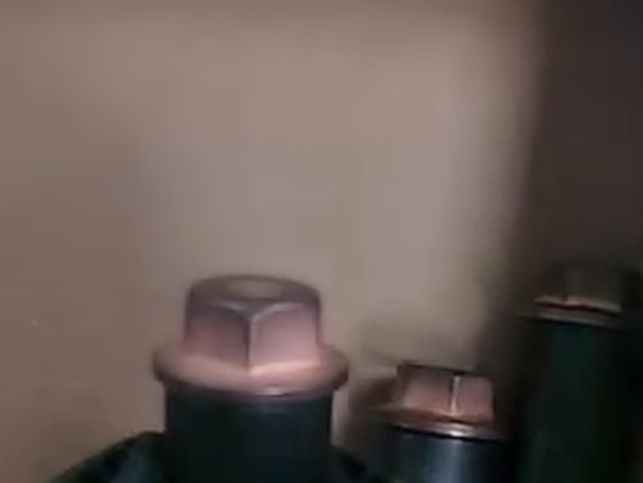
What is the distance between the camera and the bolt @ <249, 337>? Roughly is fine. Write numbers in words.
Twelve centimetres.
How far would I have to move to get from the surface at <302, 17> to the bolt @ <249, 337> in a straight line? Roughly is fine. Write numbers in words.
Nine centimetres.
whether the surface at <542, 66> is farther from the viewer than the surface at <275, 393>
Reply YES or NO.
YES.
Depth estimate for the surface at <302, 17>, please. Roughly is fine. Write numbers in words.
Nineteen centimetres.
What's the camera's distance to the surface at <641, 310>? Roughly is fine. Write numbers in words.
Sixteen centimetres.
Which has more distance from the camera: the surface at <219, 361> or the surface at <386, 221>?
The surface at <386, 221>.
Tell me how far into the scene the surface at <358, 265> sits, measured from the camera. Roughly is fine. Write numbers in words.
Eighteen centimetres.
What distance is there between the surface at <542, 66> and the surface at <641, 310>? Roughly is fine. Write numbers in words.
Five centimetres.
